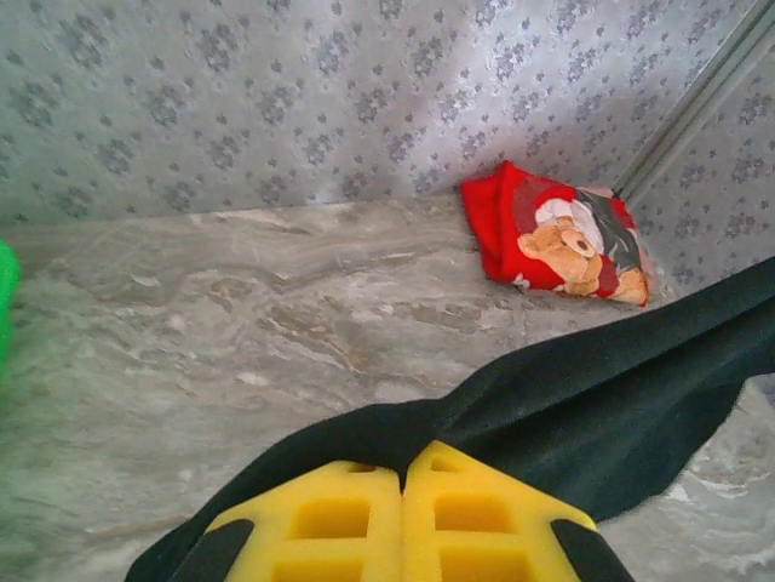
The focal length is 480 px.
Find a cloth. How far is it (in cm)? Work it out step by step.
Position in the image: (550, 235)
Edge pixels: (468, 215), (637, 245)
Size in pixels = √((637 − 468)² + (245 − 215)²) = 172 px
Physical size ≈ 26.0 cm
Depth = focal length × physical size ÷ size in pixels = 480 × 26.0 ÷ 172 = 72.6 cm
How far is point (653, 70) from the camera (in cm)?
68.7
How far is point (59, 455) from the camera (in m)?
0.431
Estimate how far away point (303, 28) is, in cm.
48.0
